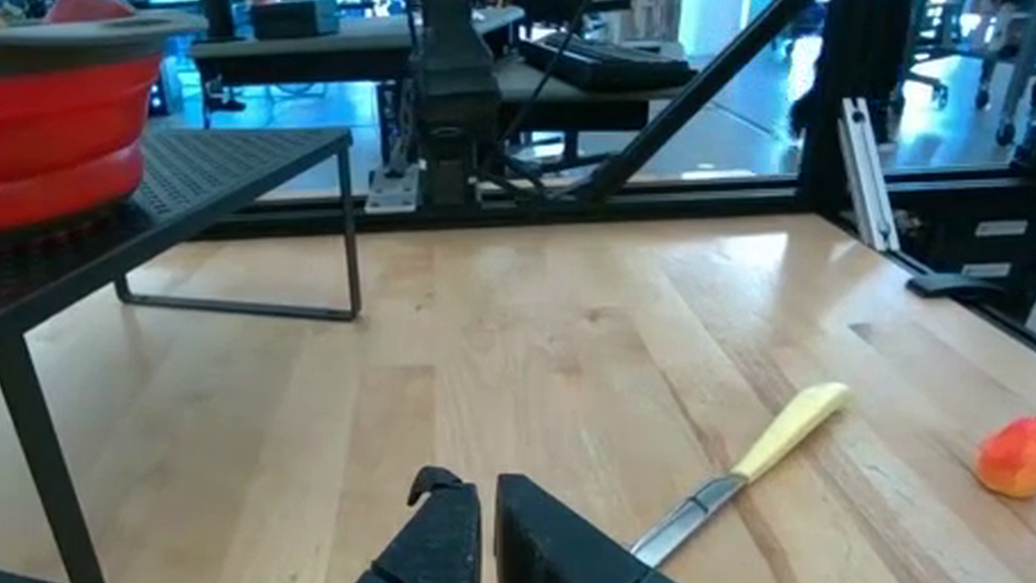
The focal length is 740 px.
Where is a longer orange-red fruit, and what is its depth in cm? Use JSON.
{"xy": [1014, 454], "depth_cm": 33.0}
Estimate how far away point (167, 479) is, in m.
0.388
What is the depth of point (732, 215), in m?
0.731
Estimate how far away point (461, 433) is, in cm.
41.2
